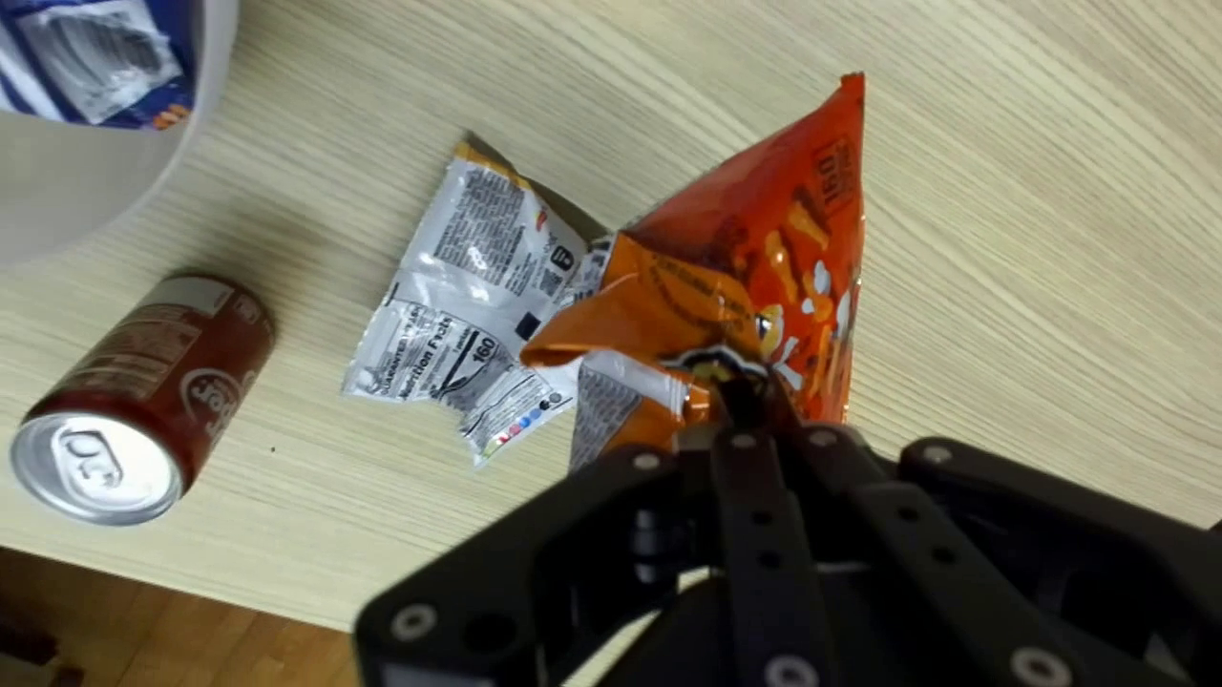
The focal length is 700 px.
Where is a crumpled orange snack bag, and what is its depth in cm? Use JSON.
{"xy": [807, 249], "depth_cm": 16.2}
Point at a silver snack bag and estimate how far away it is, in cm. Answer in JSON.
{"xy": [477, 267], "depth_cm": 30.6}
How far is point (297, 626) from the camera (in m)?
1.540
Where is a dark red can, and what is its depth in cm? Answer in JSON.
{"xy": [154, 382], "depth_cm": 25.1}
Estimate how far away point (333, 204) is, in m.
0.307
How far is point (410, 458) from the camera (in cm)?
38.7
